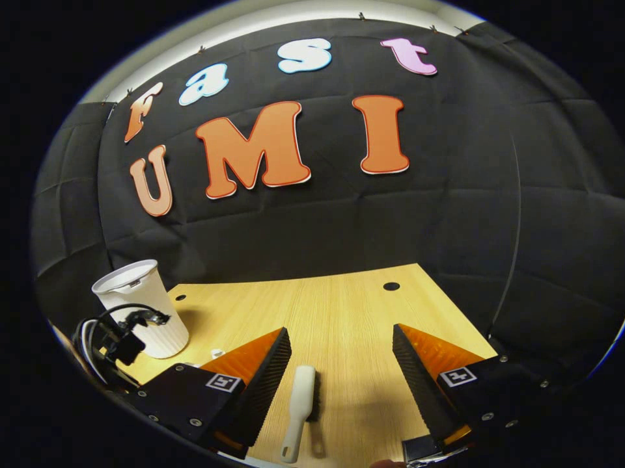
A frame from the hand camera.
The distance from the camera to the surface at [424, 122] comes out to 55.1 cm.
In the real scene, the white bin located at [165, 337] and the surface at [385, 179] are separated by 77.1 cm, point to point.
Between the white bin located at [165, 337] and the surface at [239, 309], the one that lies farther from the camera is the surface at [239, 309].
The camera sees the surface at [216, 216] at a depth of 68.0 cm.
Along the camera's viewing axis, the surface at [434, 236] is 67.2 cm out.
